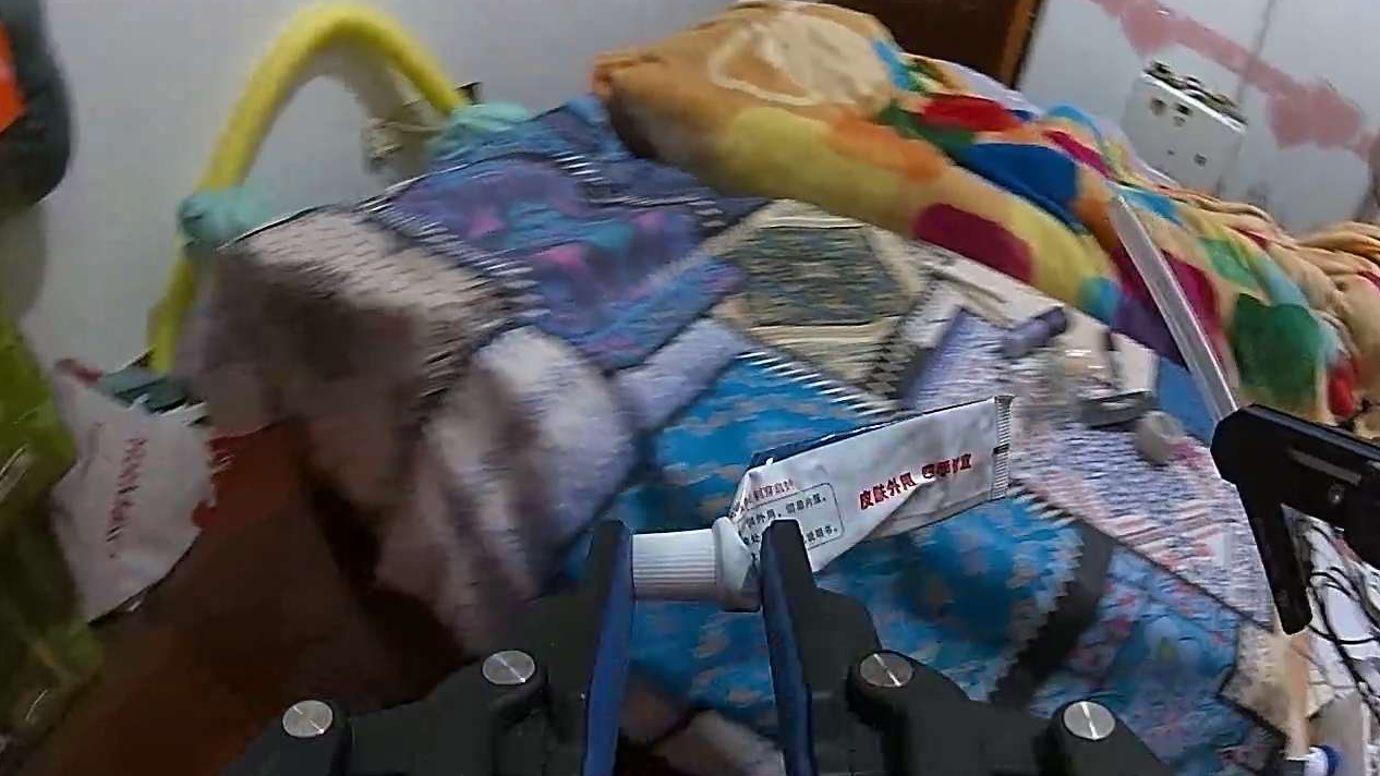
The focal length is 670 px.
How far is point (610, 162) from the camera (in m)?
0.638
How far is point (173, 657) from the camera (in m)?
0.585
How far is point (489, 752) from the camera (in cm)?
6.5
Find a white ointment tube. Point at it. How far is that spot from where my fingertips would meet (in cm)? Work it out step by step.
Where the fingertips would meet: pixel (699, 549), depth ≈ 13.1 cm
White ointment tube: pixel (872, 485), depth ≈ 14.0 cm
Ahead = object depth − fingertip depth = 14.0 − 13.1 = 0.9 cm
Right of the fingertips ≈ 3.7 cm
Down from the fingertips ≈ -1.1 cm
Distance = √(ahead² + right² + down²) = √(0.9² + 3.7² + (-1.1)²) = 4.0 cm
